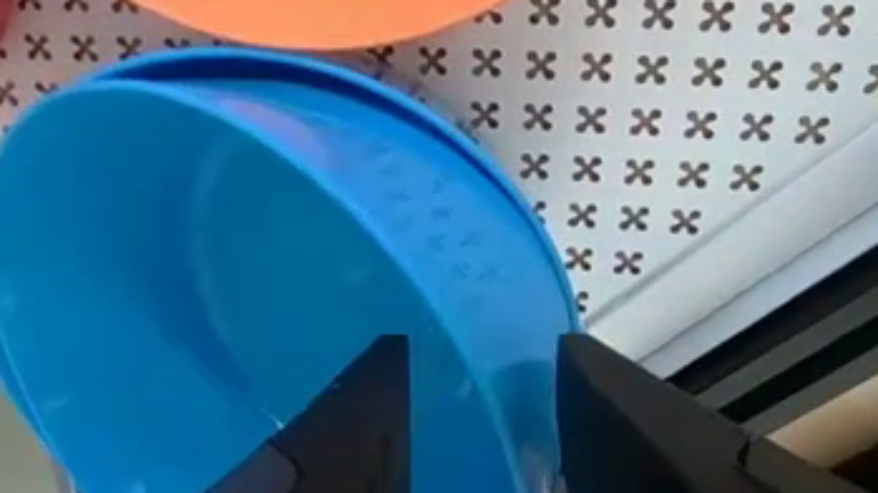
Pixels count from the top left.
end effector tip to the tilted blue bowl seen at (255,330) distance: 8.8cm
